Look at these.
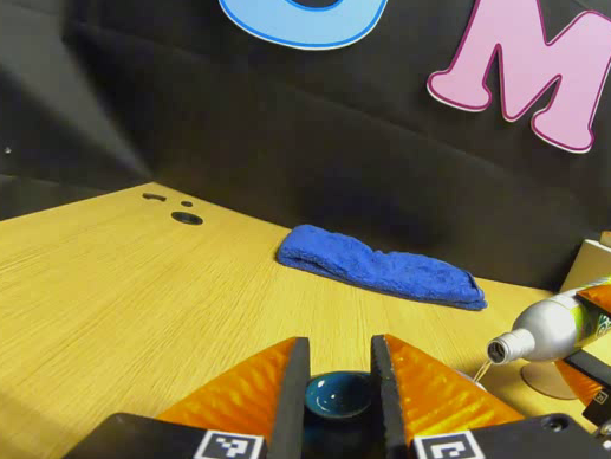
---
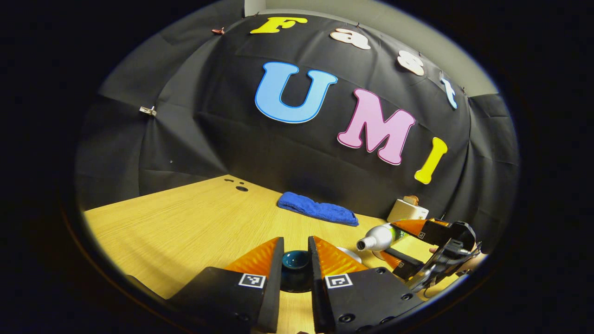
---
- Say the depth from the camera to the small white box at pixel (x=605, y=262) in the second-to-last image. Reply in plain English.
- The small white box at pixel (x=605, y=262) in the second-to-last image is at a depth of 640 mm.
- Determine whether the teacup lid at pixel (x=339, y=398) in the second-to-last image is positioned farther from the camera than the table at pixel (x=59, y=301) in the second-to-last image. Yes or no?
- No.
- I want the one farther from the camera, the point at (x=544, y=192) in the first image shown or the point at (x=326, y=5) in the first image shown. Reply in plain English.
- Of the two, the point at (x=544, y=192) in the first image shown and the point at (x=326, y=5) in the first image shown, the farther is the point at (x=544, y=192) in the first image shown.
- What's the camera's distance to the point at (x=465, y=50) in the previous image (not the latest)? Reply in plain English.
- The image puts the point at (x=465, y=50) in the previous image (not the latest) at a depth of 583 mm.
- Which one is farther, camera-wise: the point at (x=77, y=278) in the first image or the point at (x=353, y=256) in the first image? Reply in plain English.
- Seen from the camera, of the point at (x=77, y=278) in the first image and the point at (x=353, y=256) in the first image the further one is the point at (x=353, y=256) in the first image.
